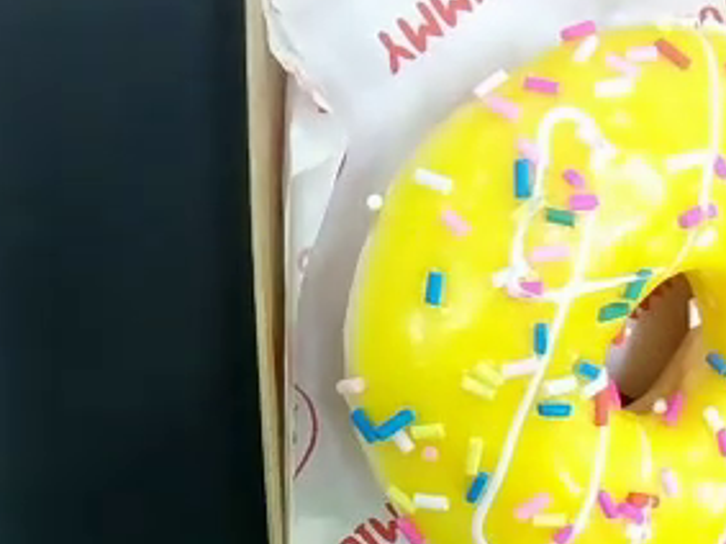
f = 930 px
Prompt: Please estimate how far the point at (699, 147) lies from the point at (157, 357). Give it in centimetres. Tell me briefly.
Response: Close to 8.8 centimetres.

Prompt: What distance is the point at (44, 98) from the camera at? Give it in centimetres. Tell me briefly.
Response: Around 13.6 centimetres.

Prompt: Is the point at (239, 381) set back farther from the camera than the point at (699, 147)? Yes or no?
Response: yes

Prompt: Order the point at (527, 386) and the point at (103, 416) by distance to the camera: which is closest? Answer in a sentence.
Response: The point at (527, 386) is closer.

Prompt: depth of the point at (157, 357)
Give it in centimetres. Tell me briefly.
Response: Close to 14.7 centimetres.

Prompt: Please tell me the depth of the point at (486, 34) as seen from the camera. Give it in centimetres. Tell me briefly.
Response: About 14.1 centimetres from the camera.

Prompt: If I drew a straight line from the point at (486, 34) to the point at (527, 386), how long would it be? Give it in centimetres. Tell me briefly.
Response: Approximately 5.6 centimetres.

